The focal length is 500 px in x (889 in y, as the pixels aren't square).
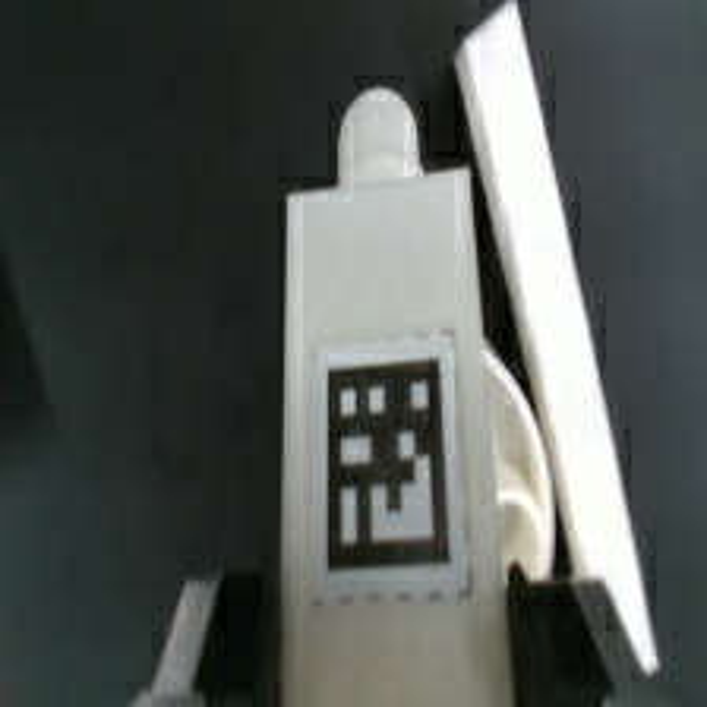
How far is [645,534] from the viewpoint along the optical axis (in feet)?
0.78

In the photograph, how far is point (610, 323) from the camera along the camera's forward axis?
9.02 inches

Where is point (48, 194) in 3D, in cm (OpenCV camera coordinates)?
(-14.7, -4.1, 23.8)

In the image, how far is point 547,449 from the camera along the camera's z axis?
0.21m

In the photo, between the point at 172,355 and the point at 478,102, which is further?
the point at 172,355

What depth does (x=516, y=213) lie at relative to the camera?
19.7 cm

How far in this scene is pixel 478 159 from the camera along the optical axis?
0.22 m

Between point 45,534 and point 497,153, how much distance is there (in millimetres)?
242

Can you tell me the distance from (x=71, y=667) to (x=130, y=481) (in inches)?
2.73

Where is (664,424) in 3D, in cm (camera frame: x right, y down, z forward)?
(14.2, 2.0, 23.2)

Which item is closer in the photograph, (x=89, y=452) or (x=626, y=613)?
(x=626, y=613)

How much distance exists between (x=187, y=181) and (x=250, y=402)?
0.215 feet

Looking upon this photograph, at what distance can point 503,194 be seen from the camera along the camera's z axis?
0.20m

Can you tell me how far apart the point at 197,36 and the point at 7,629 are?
7.91 inches

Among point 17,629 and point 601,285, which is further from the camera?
point 17,629

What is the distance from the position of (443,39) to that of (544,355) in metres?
0.09

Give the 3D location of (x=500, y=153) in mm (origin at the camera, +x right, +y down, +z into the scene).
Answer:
(56, -43, 196)

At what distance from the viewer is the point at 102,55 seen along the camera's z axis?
23.0cm

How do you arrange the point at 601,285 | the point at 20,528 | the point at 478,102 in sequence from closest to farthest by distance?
the point at 478,102 < the point at 601,285 < the point at 20,528

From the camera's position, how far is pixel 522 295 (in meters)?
0.20

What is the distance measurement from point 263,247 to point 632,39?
0.17m

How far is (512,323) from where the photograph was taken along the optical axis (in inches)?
9.05

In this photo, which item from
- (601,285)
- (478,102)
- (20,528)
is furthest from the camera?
(20,528)
